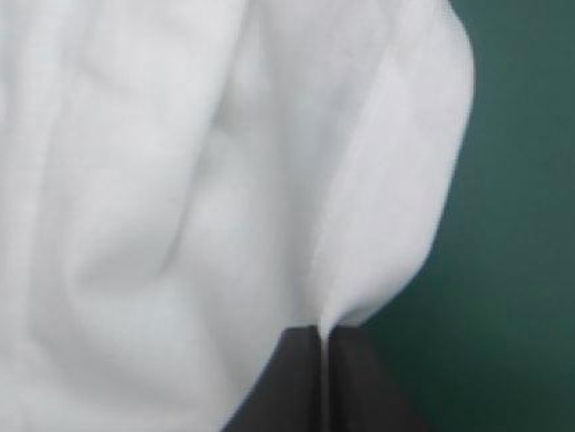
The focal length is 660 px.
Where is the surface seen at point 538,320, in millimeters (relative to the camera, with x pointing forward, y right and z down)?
(170, 65, 27)

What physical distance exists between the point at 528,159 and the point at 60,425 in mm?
140

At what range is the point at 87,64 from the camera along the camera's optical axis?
0.183 m

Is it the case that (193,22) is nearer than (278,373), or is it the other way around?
(278,373)

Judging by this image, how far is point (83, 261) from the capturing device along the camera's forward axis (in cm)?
17.2

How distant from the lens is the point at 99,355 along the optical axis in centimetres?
17.4

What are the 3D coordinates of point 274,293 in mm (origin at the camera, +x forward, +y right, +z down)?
(167, -3, 20)

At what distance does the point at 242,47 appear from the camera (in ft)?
0.597

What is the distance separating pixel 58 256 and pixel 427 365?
10.1cm

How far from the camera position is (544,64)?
17.2 cm

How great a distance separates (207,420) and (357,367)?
3.10 inches

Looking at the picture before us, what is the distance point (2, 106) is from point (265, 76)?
0.078 metres

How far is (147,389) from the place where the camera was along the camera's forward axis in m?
0.172

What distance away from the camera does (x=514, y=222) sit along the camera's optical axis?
172 millimetres

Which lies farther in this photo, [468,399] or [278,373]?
[468,399]

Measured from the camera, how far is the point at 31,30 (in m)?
0.192

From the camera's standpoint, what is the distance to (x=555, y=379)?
6.66 inches

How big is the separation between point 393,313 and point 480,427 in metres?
0.036

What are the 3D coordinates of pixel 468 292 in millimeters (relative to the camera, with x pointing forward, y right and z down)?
(173, 48, 20)

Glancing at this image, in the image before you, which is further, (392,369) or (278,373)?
(392,369)

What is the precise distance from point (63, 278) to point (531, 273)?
121mm
